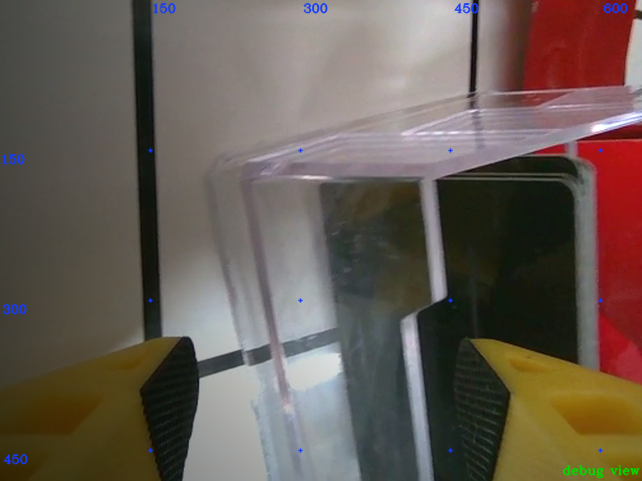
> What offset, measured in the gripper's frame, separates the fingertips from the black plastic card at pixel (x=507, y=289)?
right: 3.4 cm, up: 1.1 cm, forward: 0.8 cm
